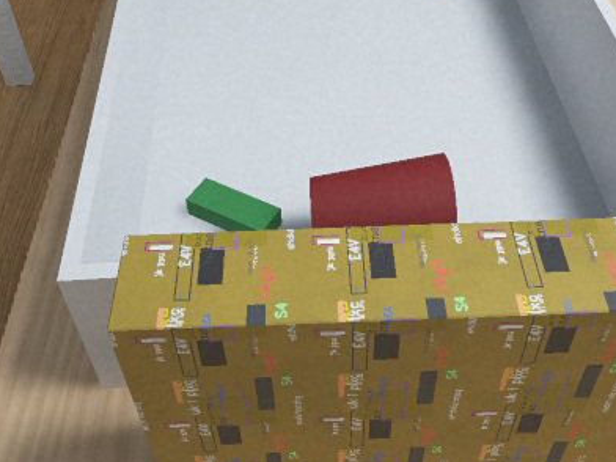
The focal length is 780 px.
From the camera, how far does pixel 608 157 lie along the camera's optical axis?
2.019 feet

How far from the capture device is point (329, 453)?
1.441 feet

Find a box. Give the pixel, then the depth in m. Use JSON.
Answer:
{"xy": [443, 352], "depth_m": 0.364}

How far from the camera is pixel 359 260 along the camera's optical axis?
0.36 metres

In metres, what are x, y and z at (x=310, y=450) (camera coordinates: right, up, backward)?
(0.001, -0.120, -0.436)

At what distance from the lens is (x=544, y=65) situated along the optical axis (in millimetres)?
751

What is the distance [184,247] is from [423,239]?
0.11m

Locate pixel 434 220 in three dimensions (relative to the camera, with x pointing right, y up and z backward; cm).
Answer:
(8.7, 0.7, -53.6)

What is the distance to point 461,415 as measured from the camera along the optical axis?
0.41 metres

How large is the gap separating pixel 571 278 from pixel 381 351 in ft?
0.30

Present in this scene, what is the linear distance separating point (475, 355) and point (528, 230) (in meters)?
0.07

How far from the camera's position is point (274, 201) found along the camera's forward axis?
0.64 m

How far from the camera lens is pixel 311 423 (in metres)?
0.41

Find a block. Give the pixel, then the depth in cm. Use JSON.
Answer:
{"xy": [231, 208], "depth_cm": 61.5}

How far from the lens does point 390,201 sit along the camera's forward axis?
539mm
